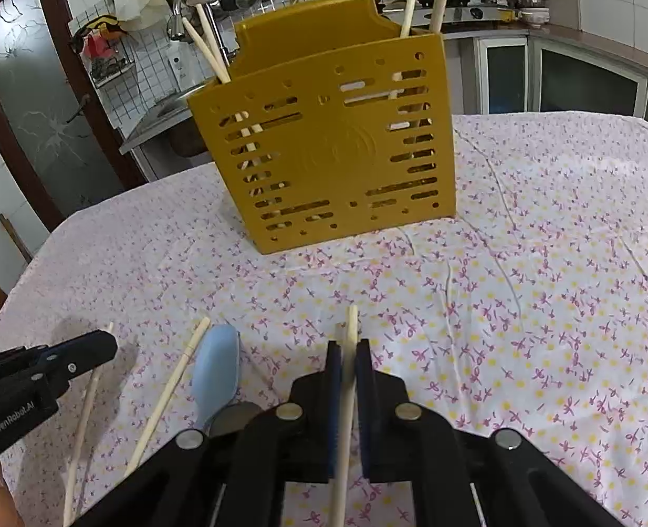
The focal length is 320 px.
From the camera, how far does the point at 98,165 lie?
122.9 centimetres

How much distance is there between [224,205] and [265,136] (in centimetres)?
14.8

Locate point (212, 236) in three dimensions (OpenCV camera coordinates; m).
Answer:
(-0.102, -0.024, 0.284)

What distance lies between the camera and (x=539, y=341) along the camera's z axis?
0.451 feet

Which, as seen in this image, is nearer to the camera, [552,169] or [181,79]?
[552,169]

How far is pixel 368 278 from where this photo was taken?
20.1 centimetres

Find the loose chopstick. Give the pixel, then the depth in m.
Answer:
(169, 392), 0.178 m

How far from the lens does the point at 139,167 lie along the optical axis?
4.329 ft

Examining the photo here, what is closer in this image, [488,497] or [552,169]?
[488,497]

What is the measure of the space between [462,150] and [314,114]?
17.1 cm

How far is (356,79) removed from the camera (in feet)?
0.517

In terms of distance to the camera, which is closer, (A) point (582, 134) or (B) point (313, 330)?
(B) point (313, 330)

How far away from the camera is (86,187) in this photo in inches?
49.90

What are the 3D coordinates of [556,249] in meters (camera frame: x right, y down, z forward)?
(0.150, -0.009, 0.170)

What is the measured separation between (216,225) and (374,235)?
0.504 feet

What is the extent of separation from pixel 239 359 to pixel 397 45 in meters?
0.197

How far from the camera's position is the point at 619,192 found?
18.3 cm

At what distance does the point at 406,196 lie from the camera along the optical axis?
0.695 feet

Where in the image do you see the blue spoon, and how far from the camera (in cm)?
(217, 371), 17.6 cm
